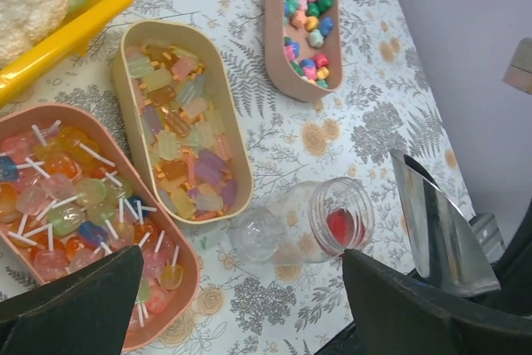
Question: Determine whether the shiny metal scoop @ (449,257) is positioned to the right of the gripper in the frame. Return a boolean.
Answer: True

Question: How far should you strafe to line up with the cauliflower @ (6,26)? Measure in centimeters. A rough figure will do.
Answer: Left by 16 cm.

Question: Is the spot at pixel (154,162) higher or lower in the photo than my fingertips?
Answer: Higher.

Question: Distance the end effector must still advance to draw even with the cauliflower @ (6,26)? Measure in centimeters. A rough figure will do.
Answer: 15 cm.

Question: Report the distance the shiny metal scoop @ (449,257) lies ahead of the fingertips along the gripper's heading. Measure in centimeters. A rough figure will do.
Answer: 3 cm.

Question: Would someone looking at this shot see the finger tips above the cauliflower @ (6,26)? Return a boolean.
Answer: False.

